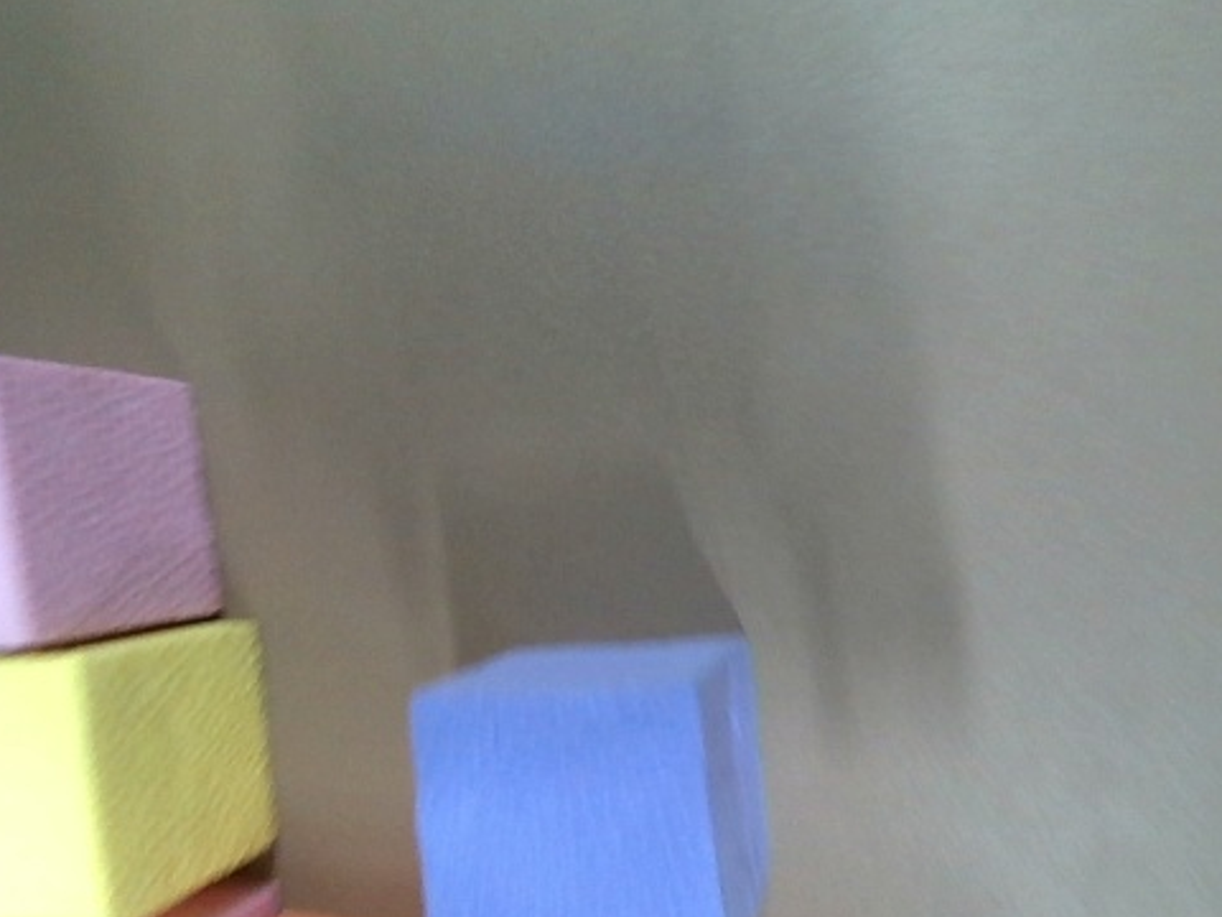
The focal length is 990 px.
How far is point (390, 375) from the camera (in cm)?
24.4
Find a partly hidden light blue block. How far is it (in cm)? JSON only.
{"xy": [591, 785], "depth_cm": 17.3}
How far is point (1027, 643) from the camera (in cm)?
22.6
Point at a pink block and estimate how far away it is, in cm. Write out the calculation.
Position in the image: (44, 485)
Endpoints: (52, 365), (52, 643)
Span in the image = 643 - 365 = 278 px
Physical span ≈ 6.0 cm
Depth = focal length × physical span / span in the image = 990 × 6.0 / 278 = 21.4 cm
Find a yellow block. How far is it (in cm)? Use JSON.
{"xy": [77, 785], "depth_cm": 20.2}
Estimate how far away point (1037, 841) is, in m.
0.23
